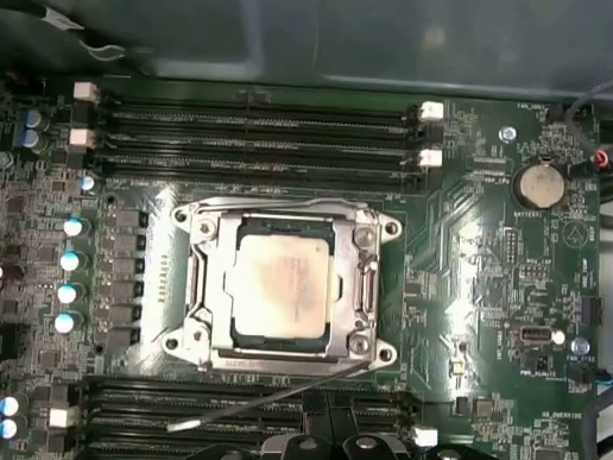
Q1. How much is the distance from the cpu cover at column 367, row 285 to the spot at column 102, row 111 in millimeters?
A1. 137 mm

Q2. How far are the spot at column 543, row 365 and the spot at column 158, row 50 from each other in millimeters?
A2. 217 mm

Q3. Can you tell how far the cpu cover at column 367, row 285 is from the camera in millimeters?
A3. 203 mm

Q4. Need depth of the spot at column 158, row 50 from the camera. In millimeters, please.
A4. 199 mm

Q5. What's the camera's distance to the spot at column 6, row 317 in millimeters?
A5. 203 mm

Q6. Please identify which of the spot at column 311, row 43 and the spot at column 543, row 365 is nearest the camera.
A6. The spot at column 311, row 43

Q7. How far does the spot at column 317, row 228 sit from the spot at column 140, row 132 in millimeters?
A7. 90 mm

